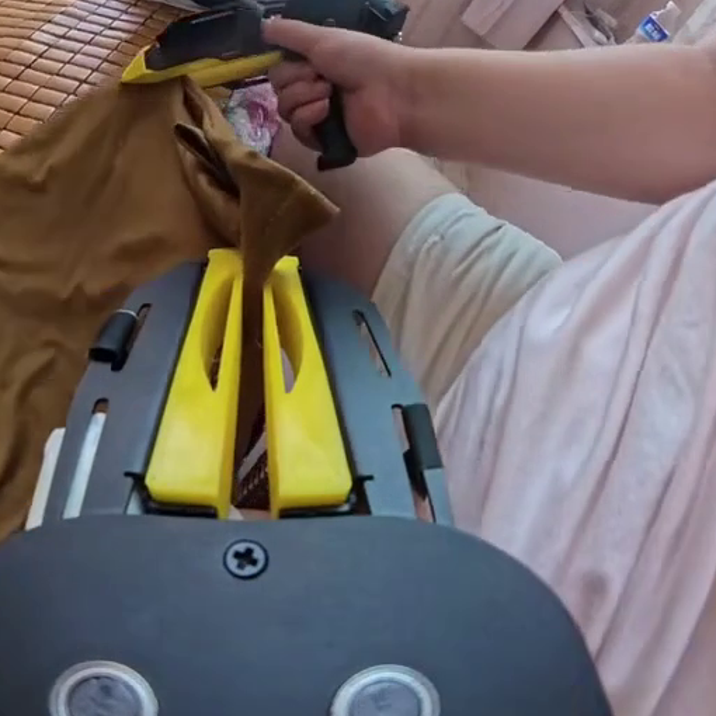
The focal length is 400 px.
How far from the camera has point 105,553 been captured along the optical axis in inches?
1.84

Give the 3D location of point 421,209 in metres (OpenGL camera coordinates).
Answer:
(0.064, 0.135, -0.356)

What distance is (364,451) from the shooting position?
0.075m

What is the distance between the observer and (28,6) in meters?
0.308

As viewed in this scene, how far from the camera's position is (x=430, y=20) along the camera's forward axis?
1412 mm

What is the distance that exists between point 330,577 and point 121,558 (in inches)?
1.14

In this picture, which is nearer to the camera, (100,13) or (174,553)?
(174,553)

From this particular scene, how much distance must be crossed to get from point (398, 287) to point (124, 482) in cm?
31.0

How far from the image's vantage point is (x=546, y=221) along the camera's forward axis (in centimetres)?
121.8

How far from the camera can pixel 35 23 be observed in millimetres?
313

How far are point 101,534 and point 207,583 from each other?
0.055 feet

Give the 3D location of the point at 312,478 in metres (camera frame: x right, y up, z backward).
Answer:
(-0.007, -0.021, -0.070)

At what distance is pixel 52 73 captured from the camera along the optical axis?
0.320 metres

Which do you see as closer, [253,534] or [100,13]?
[253,534]

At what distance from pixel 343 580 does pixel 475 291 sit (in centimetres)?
29.7

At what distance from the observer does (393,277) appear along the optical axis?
347 millimetres

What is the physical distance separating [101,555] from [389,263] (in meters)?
0.327

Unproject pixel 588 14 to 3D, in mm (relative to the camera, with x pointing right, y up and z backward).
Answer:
(1075, 1274, -1100)

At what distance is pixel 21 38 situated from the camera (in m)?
0.299

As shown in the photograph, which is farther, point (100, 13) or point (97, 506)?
point (100, 13)
